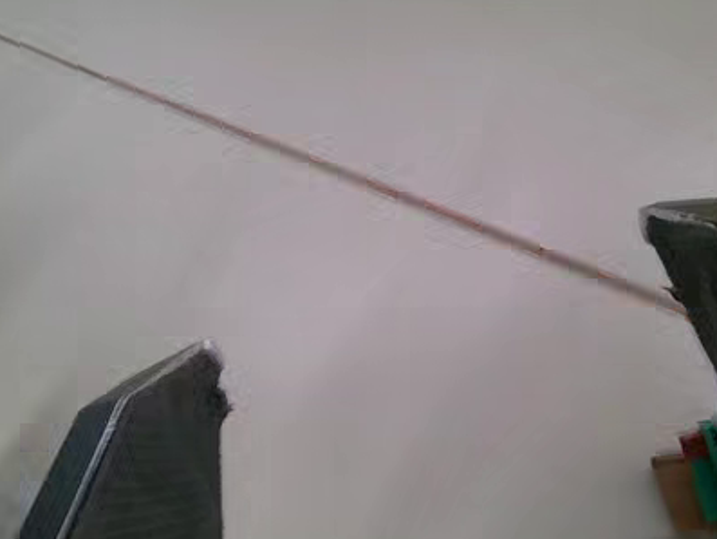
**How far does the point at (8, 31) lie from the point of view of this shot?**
about 14.1 inches

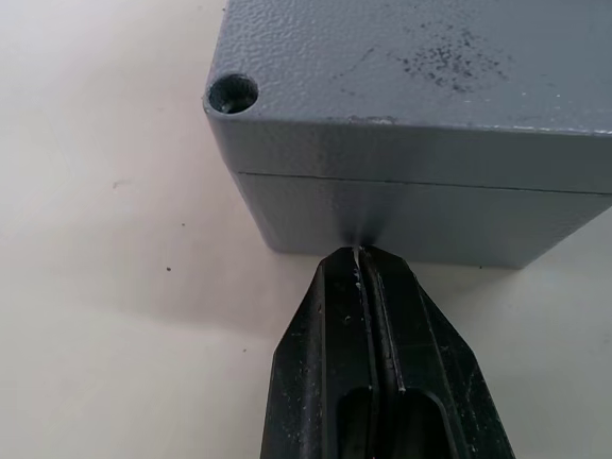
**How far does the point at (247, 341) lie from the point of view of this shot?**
about 4.1 inches

